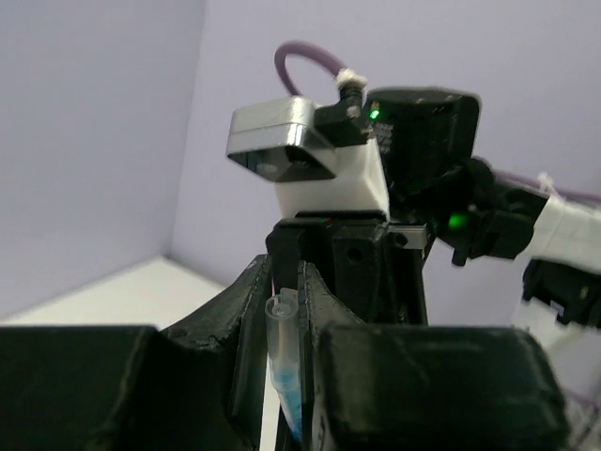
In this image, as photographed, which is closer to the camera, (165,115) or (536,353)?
(536,353)

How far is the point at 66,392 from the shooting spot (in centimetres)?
3.1

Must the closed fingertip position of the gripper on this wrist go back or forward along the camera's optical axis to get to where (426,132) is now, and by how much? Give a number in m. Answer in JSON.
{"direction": "forward", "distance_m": 0.061}

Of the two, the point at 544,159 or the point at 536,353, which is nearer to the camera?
the point at 536,353

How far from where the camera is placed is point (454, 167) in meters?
0.220

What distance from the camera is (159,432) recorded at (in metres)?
0.042

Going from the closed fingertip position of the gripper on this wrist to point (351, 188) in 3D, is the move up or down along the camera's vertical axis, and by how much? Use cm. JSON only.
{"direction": "up", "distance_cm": 3.5}

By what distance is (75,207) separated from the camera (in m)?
0.682

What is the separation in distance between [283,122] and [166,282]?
0.755 m

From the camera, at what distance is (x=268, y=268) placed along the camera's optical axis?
0.135 metres

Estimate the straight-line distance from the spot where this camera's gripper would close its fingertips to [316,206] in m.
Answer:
0.046

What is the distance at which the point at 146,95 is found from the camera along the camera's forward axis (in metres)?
0.719

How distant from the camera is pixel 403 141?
219mm

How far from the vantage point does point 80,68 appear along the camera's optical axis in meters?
0.582

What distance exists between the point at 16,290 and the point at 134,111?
0.388m

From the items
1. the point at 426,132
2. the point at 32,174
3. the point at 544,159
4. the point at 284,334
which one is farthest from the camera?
the point at 544,159

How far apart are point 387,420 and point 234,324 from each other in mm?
58

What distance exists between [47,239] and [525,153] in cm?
86.2

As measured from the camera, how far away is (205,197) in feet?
3.094

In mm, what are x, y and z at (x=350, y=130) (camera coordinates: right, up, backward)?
(21, 41, -153)

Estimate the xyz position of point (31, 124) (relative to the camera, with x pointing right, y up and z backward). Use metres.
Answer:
(-0.408, 0.158, -0.552)

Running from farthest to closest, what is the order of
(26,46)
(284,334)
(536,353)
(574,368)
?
(574,368) > (26,46) > (284,334) > (536,353)

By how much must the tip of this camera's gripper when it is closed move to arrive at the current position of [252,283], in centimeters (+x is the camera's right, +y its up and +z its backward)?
(-0.9, 0.0, 3.5)

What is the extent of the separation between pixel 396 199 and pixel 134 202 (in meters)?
0.727

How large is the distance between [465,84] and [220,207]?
60.5 cm

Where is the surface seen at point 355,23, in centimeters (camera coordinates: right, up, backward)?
(10.5, 39.1, -69.9)

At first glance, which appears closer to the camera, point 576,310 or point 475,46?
point 576,310
